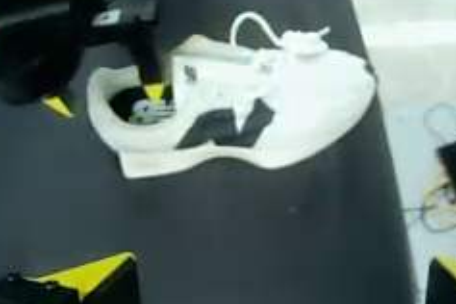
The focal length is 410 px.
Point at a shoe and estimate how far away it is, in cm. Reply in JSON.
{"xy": [266, 106], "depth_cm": 37.4}
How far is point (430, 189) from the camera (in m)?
1.051
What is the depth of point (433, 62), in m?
1.411
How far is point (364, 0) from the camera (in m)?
1.578
